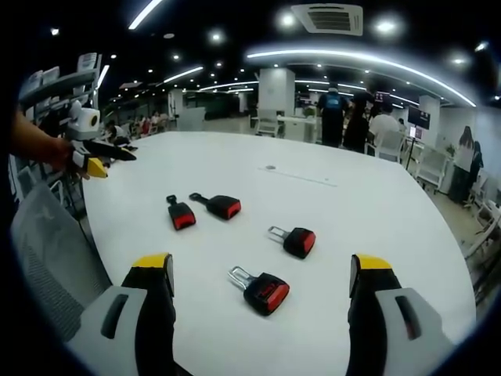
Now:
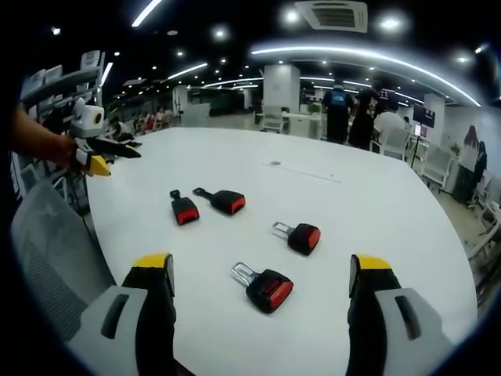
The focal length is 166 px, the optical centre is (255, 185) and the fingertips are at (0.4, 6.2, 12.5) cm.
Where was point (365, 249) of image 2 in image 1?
[363, 250]
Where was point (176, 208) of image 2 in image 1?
[173, 213]
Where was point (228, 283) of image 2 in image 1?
[225, 287]
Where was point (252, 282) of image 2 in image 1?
[249, 285]
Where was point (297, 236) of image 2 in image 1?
[293, 240]
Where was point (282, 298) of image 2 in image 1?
[279, 300]
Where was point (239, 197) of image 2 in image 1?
[234, 201]
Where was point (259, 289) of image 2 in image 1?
[256, 292]
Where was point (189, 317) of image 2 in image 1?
[188, 319]
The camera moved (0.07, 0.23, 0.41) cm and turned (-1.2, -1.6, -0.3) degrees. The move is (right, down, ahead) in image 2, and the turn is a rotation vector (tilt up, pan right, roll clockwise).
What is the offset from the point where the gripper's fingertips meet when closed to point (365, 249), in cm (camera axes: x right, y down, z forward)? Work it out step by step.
Same point in image 1: (363, 250)
Lens distortion: too large to triangulate
Depth by eye ≈ 24.2 cm
Right of the camera ≈ 20.5 cm
Down from the camera ≈ 11.8 cm
Offset = (right, down, depth) - fingertips = (20.5, 11.8, 24.2) - (0.4, 6.2, 12.5) = (20.1, 5.6, 11.7) cm
Between the fingers? no
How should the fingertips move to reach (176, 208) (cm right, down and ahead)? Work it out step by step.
Same point in image 1: (173, 213)
Lens distortion: small
Without the rotation = (173, 213) rotated by (1.2, 1.6, 0.3) degrees = (179, 209)
Parallax in x = 179 - 176 = 3 px, too small to triangulate
Depth by eye ≈ 31.0 cm
Right of the camera ≈ -16.2 cm
Down from the camera ≈ 4.7 cm
Offset = (right, down, depth) - fingertips = (-16.2, 4.7, 31.0) - (0.4, 6.2, 12.5) = (-16.6, -1.5, 18.5) cm
Between the fingers? no
